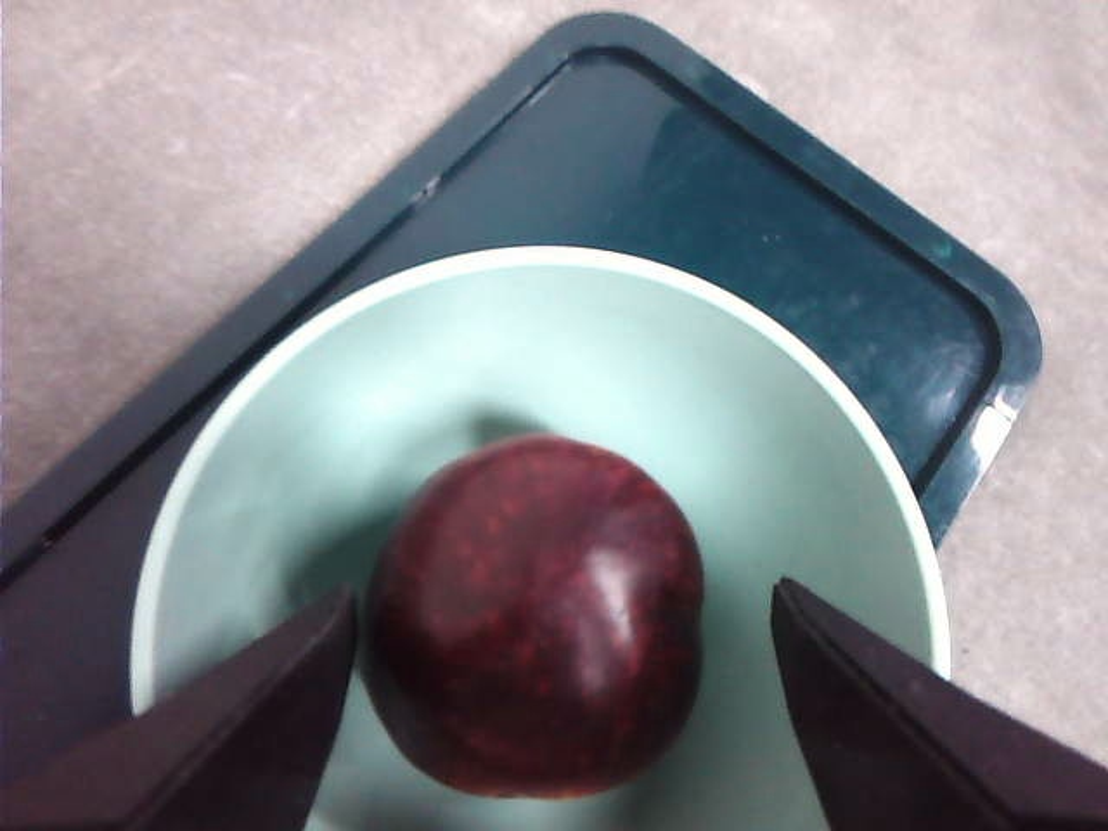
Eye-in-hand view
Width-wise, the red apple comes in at 5 centimetres.
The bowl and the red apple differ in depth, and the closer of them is the red apple.
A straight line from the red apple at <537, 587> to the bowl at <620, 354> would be 6 centimetres long.
